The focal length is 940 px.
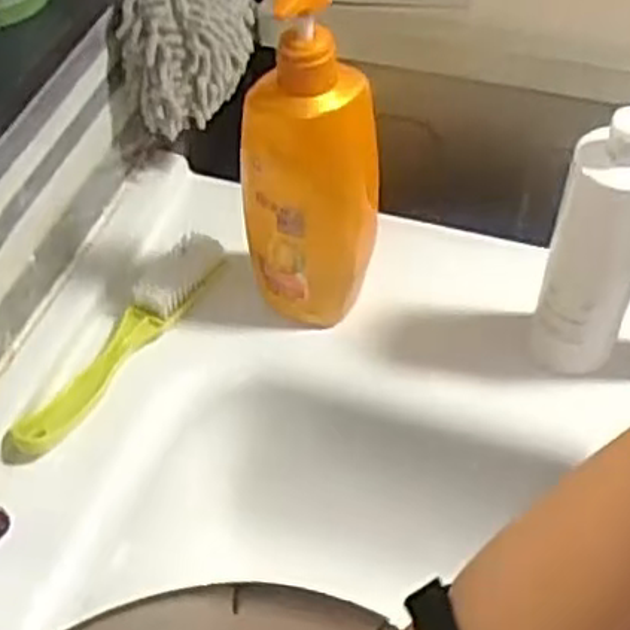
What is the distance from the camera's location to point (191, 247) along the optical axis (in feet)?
2.471

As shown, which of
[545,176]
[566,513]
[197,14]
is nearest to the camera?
[566,513]

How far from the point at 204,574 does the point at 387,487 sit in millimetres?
186

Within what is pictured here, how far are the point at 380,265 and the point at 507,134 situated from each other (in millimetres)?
146

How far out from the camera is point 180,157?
0.815m

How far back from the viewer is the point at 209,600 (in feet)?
1.866

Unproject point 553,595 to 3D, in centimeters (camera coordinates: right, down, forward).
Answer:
(9.1, 10.8, 36.8)

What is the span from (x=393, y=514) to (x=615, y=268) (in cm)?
25.1

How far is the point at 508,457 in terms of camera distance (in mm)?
687

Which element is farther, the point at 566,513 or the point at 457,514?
the point at 457,514

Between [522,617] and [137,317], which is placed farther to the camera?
[137,317]

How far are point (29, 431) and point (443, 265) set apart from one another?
14.30 inches

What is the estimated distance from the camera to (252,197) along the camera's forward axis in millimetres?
653

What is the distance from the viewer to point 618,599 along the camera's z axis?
1.184 ft

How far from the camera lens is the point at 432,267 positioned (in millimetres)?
798

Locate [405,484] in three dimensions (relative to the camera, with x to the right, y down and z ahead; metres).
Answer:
(0.069, 0.130, 0.722)

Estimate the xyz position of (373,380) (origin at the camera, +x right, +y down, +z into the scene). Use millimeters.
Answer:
(42, 49, 699)

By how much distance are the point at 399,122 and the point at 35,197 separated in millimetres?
317

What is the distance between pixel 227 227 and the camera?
0.856 metres

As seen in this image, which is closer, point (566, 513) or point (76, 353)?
point (566, 513)

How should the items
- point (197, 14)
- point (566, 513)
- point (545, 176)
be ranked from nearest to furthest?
1. point (566, 513)
2. point (197, 14)
3. point (545, 176)

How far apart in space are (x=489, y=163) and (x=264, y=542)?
372mm

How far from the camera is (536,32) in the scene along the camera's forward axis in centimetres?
76.0
